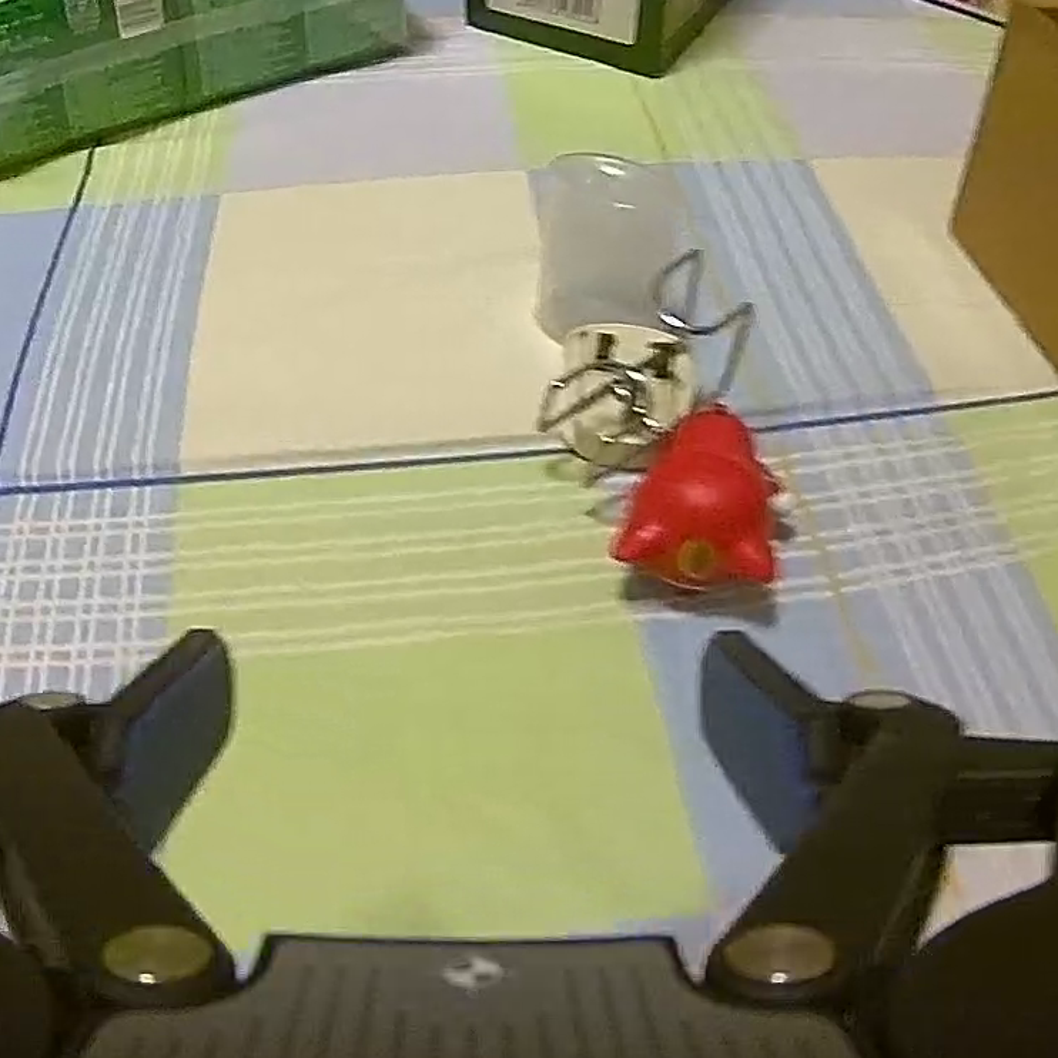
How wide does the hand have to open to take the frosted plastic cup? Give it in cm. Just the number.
6
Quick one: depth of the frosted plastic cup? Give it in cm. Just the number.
38
